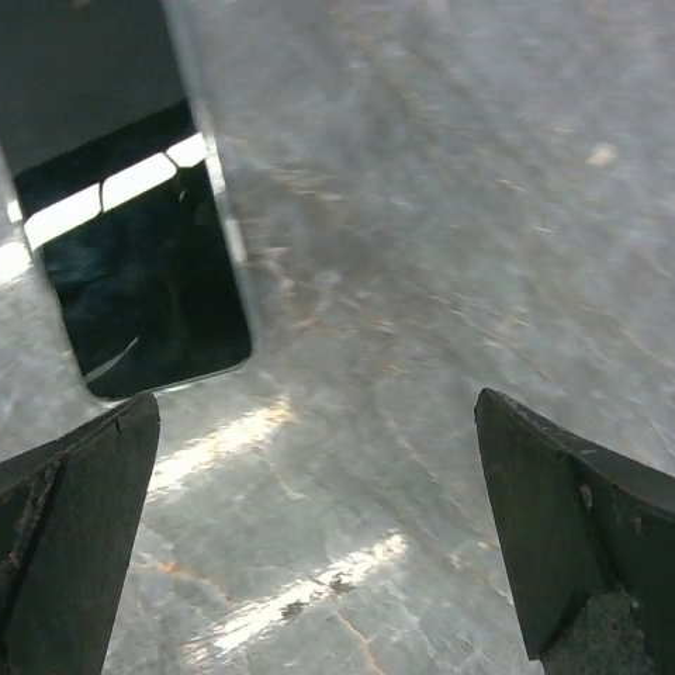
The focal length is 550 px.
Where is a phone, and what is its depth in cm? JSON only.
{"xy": [132, 235], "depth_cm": 21.1}
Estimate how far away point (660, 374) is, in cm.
27.1
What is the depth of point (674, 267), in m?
0.258
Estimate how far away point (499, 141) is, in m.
0.229
